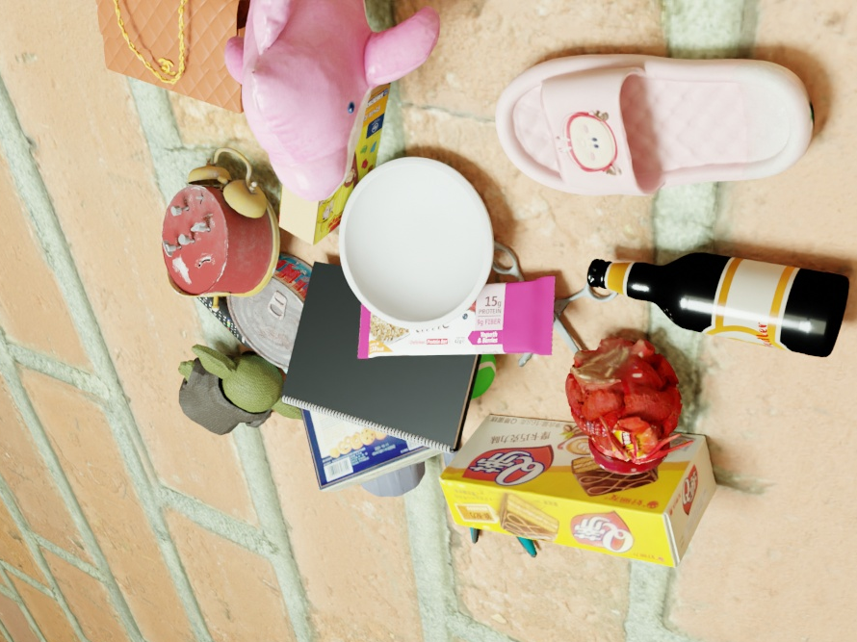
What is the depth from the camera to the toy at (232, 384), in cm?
109.9
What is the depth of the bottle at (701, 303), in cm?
65.8
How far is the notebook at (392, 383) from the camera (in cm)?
85.4
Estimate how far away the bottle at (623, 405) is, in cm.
74.4
